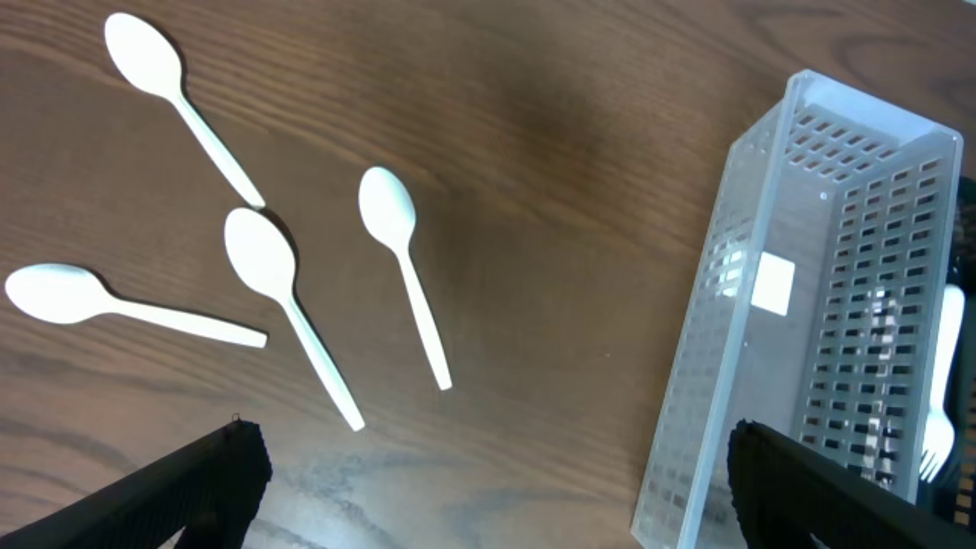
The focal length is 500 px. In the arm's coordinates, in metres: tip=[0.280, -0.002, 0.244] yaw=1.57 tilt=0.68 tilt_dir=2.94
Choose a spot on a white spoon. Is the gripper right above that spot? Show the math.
White spoon: at (388, 212)
Going straight down, the gripper lands at: (432, 397)
Gap right in the image ≈ -0.036 m
Gap up in the image ≈ 0.130 m
Image right, in the arm's axes = (cos(yaw), sin(yaw)) = (cos(1.57), sin(1.57)) = (0.001, 1.000)
Image up, in the arm's axes = (-sin(yaw), cos(yaw)) = (-1.000, 0.001)
Move = gap right × image right + gap up × image up = -0.036 × (0.001, 1.000) + 0.130 × (-1.000, 0.001) = (-0.130, -0.036) m
New position = tip + move = (0.280, -0.002) + (-0.130, -0.036) = (0.150, -0.038) m
Length of the move = √((-0.130)² + (-0.036)²) = 0.135 m
Lined up (within 0.02 m)? 0.135 ≥ 0.02, so no
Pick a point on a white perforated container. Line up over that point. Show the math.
White perforated container: at (809, 363)
Going straight down, the gripper lands at: (432, 397)
Gap right in the image ≈ 0.287 m
Gap up in the image ≈ 0.025 m
Image right, in the arm's axes = (cos(yaw), sin(yaw)) = (cos(1.57), sin(1.57)) = (0.001, 1.000)
Image up, in the arm's axes = (-sin(yaw), cos(yaw)) = (-1.000, 0.001)
Move = gap right × image right + gap up × image up = 0.287 × (0.001, 1.000) + 0.025 × (-1.000, 0.001) = (-0.025, 0.287) m
New position = tip + move = (0.280, -0.002) + (-0.025, 0.287) = (0.255, 0.285) m
Length of the move = √((-0.025)² + 0.287²) = 0.288 m
Lined up to begin with (within 0.02 m)? 0.288 ≥ 0.02, so no
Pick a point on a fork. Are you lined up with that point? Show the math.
Fork: at (940, 433)
Going straight down, the gripper lands at: (432, 397)
Gap right in the image ≈ 0.382 m
Gap up in the image ≈ -0.026 m
Image right, in the arm's axes = (cos(yaw), sin(yaw)) = (cos(1.57), sin(1.57)) = (0.001, 1.000)
Image up, in the arm's axes = (-sin(yaw), cos(yaw)) = (-1.000, 0.001)
Move = gap right × image right + gap up × image up = 0.382 × (0.001, 1.000) + (-0.026) × (-1.000, 0.001) = (0.026, 0.382) m
New position = tip + move = (0.280, -0.002) + (0.026, 0.382) = (0.306, 0.380) m
Length of the move = √(0.026² + 0.382²) = 0.383 m
Lined up (within 0.02 m)? 0.383 ≥ 0.02, so no
